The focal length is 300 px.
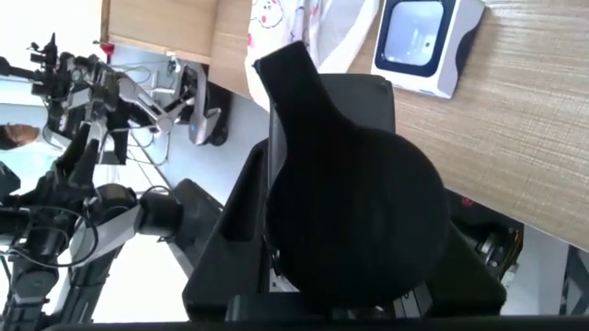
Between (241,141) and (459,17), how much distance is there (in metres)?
1.826

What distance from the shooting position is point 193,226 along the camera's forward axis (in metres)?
0.556

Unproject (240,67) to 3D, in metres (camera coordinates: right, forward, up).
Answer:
(-0.127, 0.731, 0.236)

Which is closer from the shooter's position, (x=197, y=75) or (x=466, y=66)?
(x=466, y=66)

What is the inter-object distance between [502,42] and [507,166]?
0.141 m

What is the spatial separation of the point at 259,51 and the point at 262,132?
1.372 m

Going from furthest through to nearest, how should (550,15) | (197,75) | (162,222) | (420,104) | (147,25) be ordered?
(197,75) → (147,25) → (162,222) → (420,104) → (550,15)

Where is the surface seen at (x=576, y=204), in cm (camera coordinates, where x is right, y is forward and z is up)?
(27.9, 29.4, -4.0)

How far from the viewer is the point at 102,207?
0.498 meters

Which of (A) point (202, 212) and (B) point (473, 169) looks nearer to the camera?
(B) point (473, 169)

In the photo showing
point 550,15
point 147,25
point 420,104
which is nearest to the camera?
point 550,15

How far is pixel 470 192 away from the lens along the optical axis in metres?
0.362

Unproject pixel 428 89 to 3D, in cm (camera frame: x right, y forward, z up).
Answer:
(15.6, 34.5, 8.6)

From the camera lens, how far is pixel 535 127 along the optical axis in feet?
1.036

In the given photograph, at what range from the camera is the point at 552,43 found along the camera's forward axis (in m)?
0.305

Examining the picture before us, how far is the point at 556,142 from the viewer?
30.4 cm

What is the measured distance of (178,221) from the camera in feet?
1.859

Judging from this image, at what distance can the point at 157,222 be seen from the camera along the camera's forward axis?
546 millimetres

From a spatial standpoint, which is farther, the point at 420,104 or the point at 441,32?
the point at 420,104

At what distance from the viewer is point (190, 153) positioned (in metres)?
2.697

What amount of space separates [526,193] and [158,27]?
0.816 m

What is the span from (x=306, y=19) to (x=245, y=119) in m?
1.525

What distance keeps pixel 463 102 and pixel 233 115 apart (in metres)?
1.897
